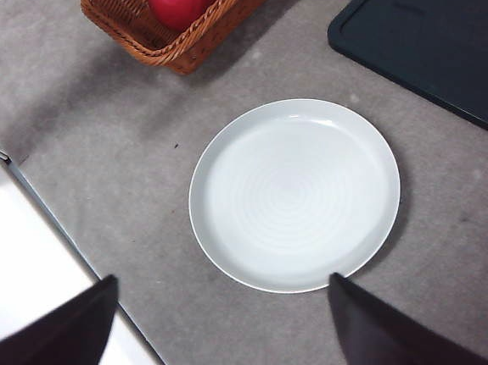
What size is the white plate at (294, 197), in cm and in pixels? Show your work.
True span ≈ 18.3 cm
Edges: (189, 196), (399, 196)
Span in pixels = 399 - 189 = 210 px
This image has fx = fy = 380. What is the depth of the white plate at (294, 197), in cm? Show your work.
Depth = focal length · true span / span in pixels = 380 · 18.3 / 210 = 33.1 cm
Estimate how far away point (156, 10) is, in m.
0.432
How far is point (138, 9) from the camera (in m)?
0.510
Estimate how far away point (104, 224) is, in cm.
41.1
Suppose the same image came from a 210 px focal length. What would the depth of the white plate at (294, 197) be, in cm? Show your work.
Depth = focal length · true span / span in pixels = 210 · 18.3 / 210 = 18.3 cm
